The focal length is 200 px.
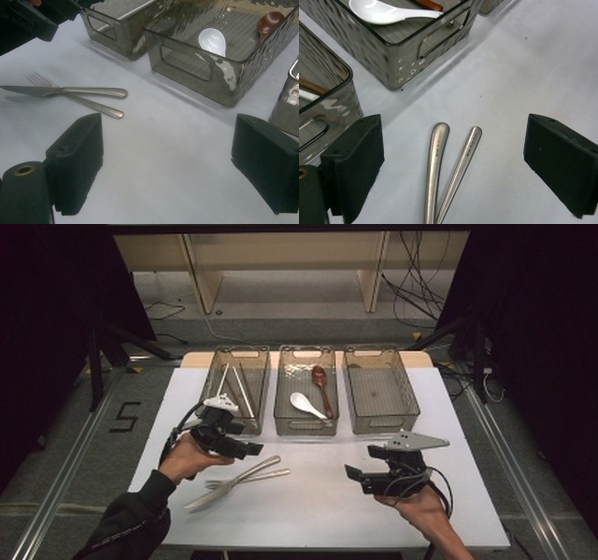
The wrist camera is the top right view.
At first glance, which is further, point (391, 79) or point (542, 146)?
point (391, 79)

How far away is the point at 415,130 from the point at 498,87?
12.2 cm

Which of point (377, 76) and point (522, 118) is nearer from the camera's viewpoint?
point (377, 76)

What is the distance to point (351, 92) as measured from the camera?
0.16 m

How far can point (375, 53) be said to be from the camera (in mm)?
188

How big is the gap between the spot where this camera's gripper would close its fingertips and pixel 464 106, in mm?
131

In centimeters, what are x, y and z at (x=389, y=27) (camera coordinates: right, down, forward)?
(-7.9, -11.2, 26.3)

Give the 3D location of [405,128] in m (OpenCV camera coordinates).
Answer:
(-0.046, 0.017, 0.215)

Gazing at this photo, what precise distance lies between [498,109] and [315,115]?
0.19 metres

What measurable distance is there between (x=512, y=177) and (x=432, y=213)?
9.3 cm

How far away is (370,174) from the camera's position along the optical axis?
8.2 cm

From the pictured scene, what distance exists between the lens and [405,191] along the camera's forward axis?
7.46 inches

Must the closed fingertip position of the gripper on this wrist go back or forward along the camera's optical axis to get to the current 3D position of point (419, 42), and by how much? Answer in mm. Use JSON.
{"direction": "forward", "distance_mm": 71}

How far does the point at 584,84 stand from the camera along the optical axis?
0.30 metres

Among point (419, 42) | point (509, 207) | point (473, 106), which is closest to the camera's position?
point (419, 42)

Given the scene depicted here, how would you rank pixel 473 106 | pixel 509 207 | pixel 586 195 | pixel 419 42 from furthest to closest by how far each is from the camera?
pixel 473 106, pixel 509 207, pixel 419 42, pixel 586 195

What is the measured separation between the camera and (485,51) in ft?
0.94

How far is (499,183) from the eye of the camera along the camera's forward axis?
0.702ft

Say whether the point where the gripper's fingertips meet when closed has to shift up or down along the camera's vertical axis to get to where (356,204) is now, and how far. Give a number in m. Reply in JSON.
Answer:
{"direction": "down", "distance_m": 0.025}

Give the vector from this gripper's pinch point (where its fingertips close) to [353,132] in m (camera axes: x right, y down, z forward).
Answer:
(-0.041, 0.000, -0.036)

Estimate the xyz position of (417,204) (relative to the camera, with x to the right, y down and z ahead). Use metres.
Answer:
(-0.030, 0.086, 0.188)

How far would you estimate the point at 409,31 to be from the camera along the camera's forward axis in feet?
0.88

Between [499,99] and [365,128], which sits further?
[499,99]

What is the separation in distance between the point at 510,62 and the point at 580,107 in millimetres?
112

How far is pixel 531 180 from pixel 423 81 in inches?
6.51

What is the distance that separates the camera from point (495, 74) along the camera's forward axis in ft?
0.90

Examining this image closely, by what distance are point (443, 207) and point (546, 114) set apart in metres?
0.17
